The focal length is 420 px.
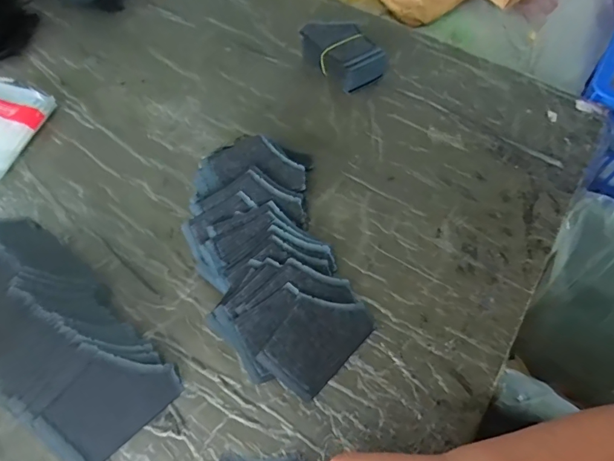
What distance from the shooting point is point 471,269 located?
0.443 meters

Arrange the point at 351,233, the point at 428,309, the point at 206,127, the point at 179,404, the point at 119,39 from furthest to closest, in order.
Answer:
1. the point at 119,39
2. the point at 206,127
3. the point at 351,233
4. the point at 428,309
5. the point at 179,404

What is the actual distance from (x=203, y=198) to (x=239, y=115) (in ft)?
0.516

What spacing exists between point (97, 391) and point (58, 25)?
0.570 m

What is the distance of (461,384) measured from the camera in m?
0.382

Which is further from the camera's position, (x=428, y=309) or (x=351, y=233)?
(x=351, y=233)

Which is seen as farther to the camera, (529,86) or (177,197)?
(529,86)

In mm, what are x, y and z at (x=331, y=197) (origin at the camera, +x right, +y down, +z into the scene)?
(29, -39, 493)

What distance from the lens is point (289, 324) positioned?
1.312ft

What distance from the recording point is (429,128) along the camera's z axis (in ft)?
1.809

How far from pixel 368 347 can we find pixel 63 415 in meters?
0.274

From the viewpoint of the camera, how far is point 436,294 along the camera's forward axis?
0.430 meters

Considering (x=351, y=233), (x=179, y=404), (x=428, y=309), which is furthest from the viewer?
(x=351, y=233)

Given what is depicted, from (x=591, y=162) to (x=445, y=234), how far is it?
0.228 m

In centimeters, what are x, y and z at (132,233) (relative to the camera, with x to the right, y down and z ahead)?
(-19.6, 0.4, 46.6)

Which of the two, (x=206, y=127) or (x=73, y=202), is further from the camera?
(x=206, y=127)

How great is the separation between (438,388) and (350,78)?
1.282ft

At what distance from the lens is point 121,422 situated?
1.195 ft

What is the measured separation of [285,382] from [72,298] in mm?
214

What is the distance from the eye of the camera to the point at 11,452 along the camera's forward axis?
355mm

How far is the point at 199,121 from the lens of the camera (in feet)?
1.816

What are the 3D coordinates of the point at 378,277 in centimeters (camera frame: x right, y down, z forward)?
(7.5, 5.0, 44.0)

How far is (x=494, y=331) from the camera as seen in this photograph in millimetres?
408
